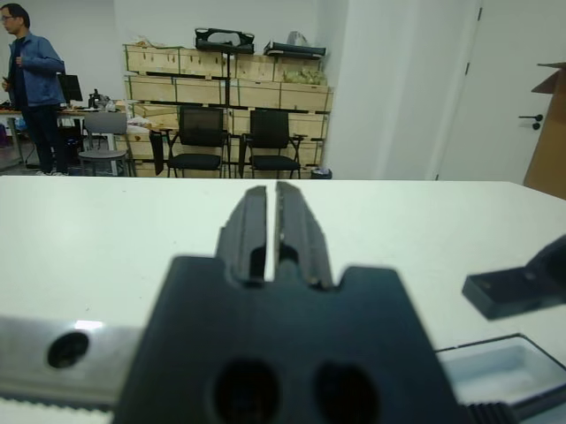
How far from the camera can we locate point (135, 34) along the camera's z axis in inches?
105.92

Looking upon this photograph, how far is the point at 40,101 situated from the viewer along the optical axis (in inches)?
82.52

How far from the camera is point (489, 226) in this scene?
0.46 metres

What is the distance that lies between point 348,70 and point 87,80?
292.5 centimetres

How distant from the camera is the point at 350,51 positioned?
2407 millimetres

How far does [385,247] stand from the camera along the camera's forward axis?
0.37m

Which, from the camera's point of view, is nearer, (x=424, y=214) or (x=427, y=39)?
(x=424, y=214)

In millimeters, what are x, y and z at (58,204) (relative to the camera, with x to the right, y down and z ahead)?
(-352, -15, 432)

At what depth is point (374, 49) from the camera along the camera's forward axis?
2.41 m

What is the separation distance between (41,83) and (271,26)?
7.304 feet

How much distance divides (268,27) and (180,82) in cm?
117.5

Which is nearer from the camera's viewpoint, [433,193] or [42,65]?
[433,193]

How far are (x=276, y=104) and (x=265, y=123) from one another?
15.42 inches

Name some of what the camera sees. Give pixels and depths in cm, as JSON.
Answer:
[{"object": "person", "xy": [31, 84], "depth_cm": 202.0}]

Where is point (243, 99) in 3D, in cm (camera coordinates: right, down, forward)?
(-26.1, -113.2, 257.5)

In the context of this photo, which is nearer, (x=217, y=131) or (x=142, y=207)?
(x=142, y=207)

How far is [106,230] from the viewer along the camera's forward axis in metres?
0.36

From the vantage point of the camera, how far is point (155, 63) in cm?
237.0
